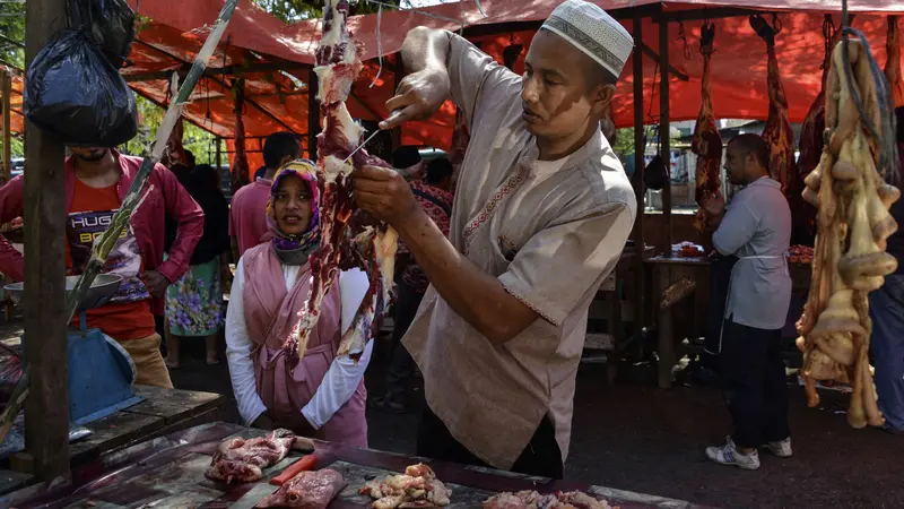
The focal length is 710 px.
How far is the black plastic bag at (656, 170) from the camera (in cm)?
682.8
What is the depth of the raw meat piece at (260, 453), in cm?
223.2
